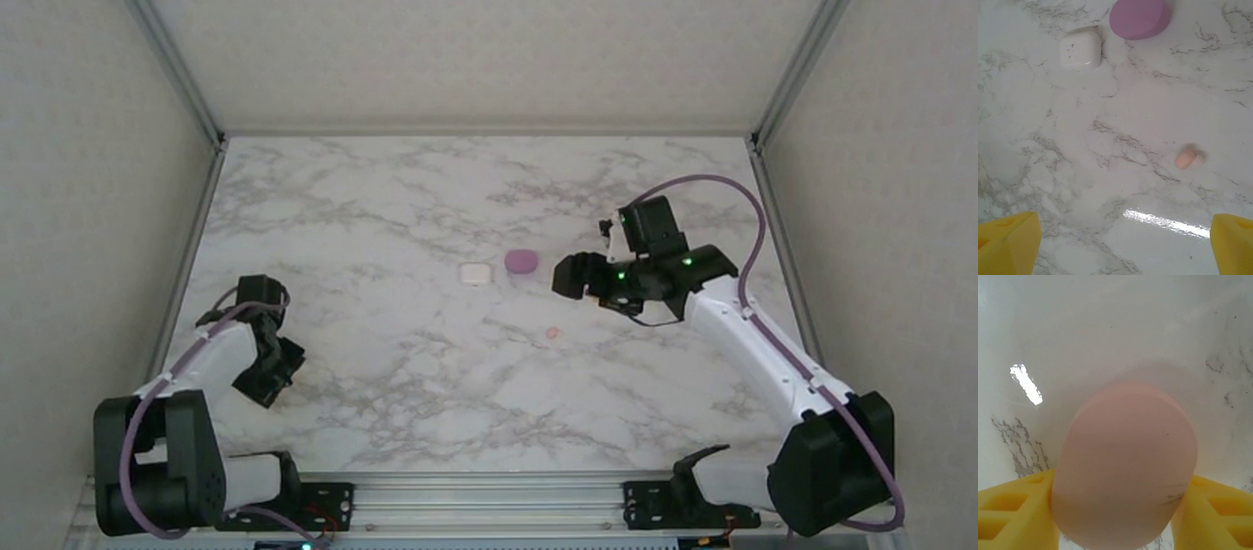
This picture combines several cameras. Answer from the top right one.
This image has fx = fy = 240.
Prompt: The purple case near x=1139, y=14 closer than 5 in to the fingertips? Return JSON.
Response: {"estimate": false}

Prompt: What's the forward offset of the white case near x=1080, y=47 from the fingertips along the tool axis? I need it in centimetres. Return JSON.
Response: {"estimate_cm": 21.8}

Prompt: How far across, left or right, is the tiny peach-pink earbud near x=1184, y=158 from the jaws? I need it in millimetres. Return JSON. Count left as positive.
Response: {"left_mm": -55}

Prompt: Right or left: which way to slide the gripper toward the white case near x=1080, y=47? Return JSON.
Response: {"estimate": "left"}

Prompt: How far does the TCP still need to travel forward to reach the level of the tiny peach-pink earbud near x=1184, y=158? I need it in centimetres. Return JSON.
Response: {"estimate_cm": 12.2}

